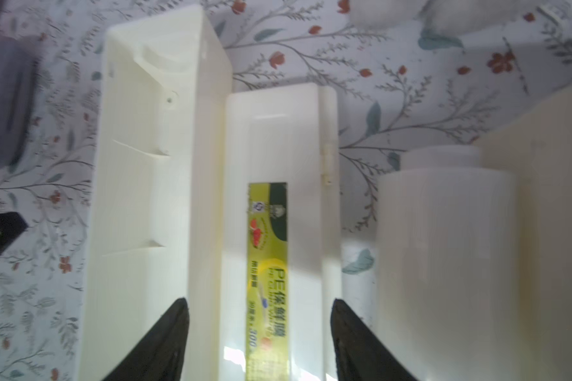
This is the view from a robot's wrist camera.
the roll at (446,320) lateral side relative to the gripper:
right
fingertip plane to the roll at (446,320) (centimeters):
1.0
the yellow-green label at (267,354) alignment move from the tool axis (centimeters):
right 0.5, then down 7.2
fingertips to the yellow-green label along approach axis (centimeters):
2.3
